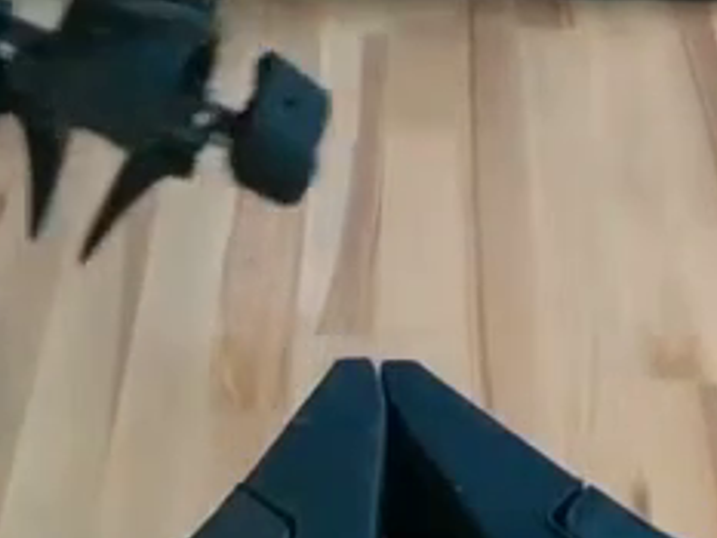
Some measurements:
Input: How far away from the viewer does pixel column 650, row 302 sit?
Output: Approximately 55.3 cm.
Input: Need depth of pixel column 392, row 398 from the camera.
Output: Approximately 9.8 cm.
Input: Quick check: how far is pixel column 401, row 253 from pixel column 506, row 38?
Output: Approximately 19.5 cm.
Input: Which one's further back, pixel column 401, row 253 or pixel column 487, row 23?
Output: Pixel column 487, row 23.
Input: Pixel column 506, row 38 vs pixel column 540, row 324, which is nearer the lens?
Output: Pixel column 540, row 324.
Input: distance from pixel column 540, row 324 to pixel column 650, row 302?
Output: Approximately 6.3 cm.
